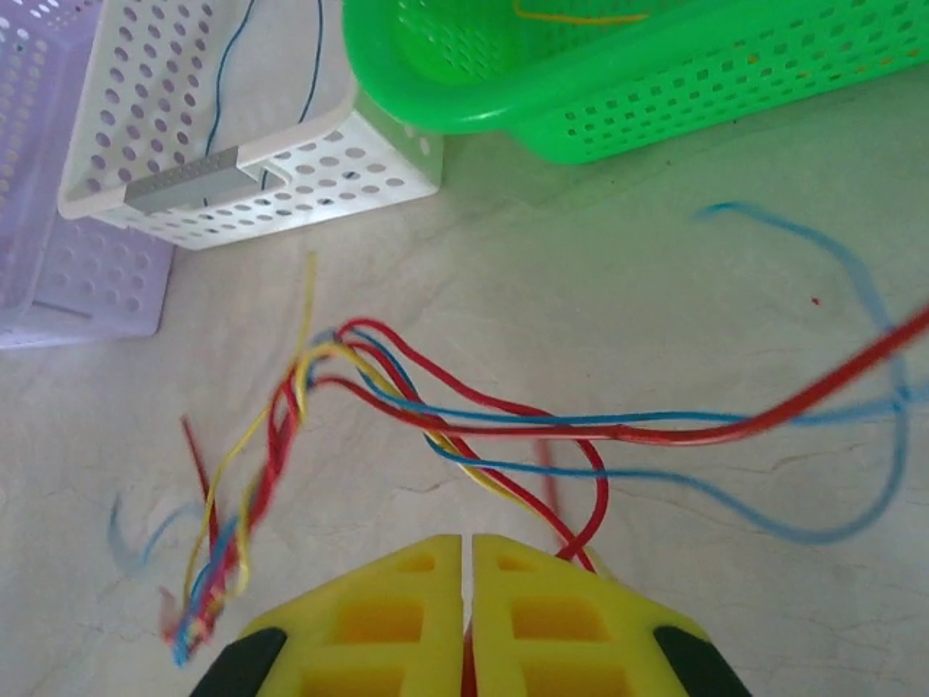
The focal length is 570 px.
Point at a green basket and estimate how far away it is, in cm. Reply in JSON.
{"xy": [453, 66], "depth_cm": 23.0}
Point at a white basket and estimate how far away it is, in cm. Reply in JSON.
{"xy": [276, 173], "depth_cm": 25.9}
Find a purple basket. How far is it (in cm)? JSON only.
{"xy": [84, 279], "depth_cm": 33.3}
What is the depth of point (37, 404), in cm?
43.3
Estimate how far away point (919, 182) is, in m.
0.19
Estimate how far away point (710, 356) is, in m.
0.21
